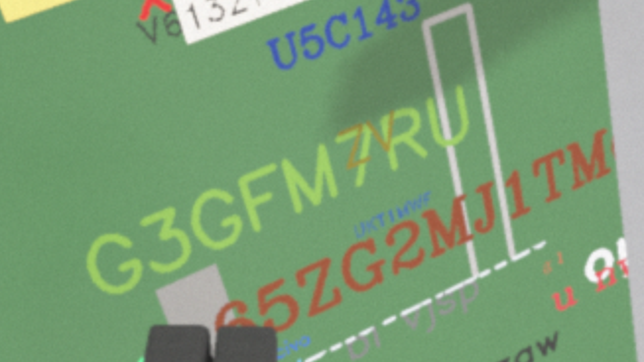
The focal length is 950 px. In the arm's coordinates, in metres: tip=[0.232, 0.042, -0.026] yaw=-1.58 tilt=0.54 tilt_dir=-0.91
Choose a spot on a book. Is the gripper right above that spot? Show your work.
Book: pixel (132, 144)
Going straight down, the gripper lands at: (154, 264)
Offset right in the image ≈ -0.001 m
Offset up in the image ≈ 0.014 m
Image right, in the arm's axes = (cos(yaw), sin(yaw)) = (cos(-1.58), sin(-1.58)) = (-0.009, -1.000)
Image up, in the arm's axes = (-sin(yaw), cos(yaw)) = (1.000, -0.009)
Move = offset right * image right + offset up * image up = -0.001 * (-0.009, -1.000) + 0.014 * (1.000, -0.009) = (0.014, 0.001) m
Target = tip + move = (0.232, 0.042) + (0.014, 0.001) = (0.246, 0.043) m
Length of the move = sqrt(0.014^2 + 0.001^2) = 0.014 m
Lined up (within 0.02 m)? 0.014 < 0.02, so yes
